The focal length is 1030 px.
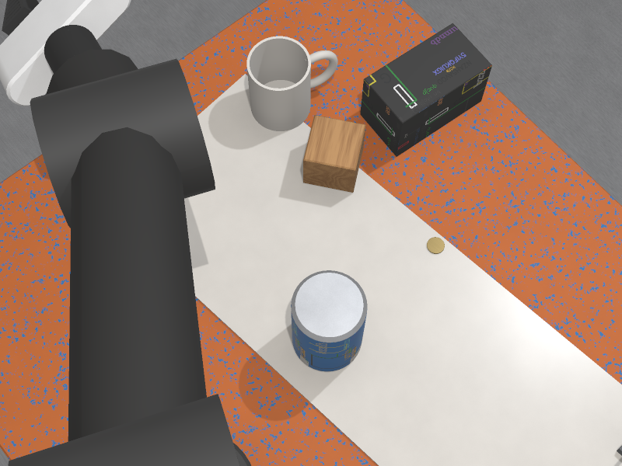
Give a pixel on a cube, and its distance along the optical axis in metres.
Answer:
[333, 153], 1.112 metres

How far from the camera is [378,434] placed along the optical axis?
3.442ft

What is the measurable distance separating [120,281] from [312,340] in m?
0.43

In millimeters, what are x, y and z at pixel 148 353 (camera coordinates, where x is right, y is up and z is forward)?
(-84, -63, 534)

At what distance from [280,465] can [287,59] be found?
453 mm

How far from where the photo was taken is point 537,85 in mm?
2044

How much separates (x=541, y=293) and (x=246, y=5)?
1.20 metres

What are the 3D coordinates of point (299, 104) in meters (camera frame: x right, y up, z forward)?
(-0.013, 0.144, 1.149)

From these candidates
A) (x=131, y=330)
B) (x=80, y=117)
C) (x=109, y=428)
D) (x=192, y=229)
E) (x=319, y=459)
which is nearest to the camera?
(x=109, y=428)

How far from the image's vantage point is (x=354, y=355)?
1.06m

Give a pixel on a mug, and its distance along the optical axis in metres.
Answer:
(280, 72), 1.197 metres

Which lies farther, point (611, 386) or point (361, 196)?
point (361, 196)

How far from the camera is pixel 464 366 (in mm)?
1078

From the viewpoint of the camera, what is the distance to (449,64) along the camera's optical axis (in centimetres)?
113.6

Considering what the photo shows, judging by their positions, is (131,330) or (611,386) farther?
(611,386)

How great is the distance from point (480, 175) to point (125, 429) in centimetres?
75.2

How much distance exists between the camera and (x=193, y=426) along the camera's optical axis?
48.0 centimetres

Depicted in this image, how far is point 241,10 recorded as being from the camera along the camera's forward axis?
6.927 feet

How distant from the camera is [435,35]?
45.34 inches
